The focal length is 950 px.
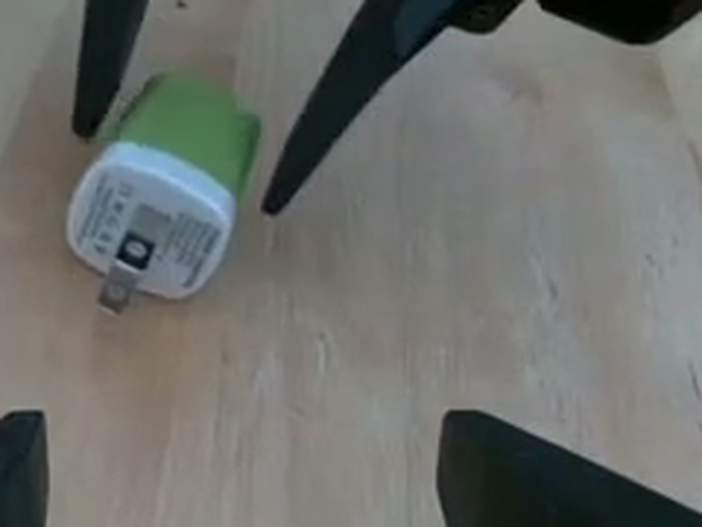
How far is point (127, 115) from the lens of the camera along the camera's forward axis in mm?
176

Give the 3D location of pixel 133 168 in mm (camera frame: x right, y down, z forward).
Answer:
(-38, -17, 163)

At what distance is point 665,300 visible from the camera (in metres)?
0.25

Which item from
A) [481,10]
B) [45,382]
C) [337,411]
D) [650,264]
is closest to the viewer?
[45,382]

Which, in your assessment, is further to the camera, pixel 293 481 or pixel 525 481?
pixel 293 481

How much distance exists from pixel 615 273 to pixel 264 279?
0.09 metres

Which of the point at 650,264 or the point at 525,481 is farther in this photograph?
the point at 650,264

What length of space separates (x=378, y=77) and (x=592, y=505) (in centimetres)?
11.3

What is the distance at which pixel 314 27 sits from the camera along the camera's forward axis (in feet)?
0.91

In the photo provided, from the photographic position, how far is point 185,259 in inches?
6.86

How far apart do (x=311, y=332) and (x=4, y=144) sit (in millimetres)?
78

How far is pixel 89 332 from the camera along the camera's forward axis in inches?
6.82

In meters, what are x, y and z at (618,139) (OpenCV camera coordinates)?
(0.074, -0.036, 0.294)

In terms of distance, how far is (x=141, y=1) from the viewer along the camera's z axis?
0.589ft

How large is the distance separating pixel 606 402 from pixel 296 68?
11.5cm

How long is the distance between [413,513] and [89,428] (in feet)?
0.20

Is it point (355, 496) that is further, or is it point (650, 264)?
point (650, 264)

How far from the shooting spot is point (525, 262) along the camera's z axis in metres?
0.24

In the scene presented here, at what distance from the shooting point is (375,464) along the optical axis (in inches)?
7.09

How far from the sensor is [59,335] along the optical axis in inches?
6.71

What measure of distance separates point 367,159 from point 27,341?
106 millimetres

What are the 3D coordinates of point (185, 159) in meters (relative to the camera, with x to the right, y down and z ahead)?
(-0.030, -0.019, 0.170)

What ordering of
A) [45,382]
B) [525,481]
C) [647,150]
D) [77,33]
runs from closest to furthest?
[525,481] → [45,382] → [77,33] → [647,150]
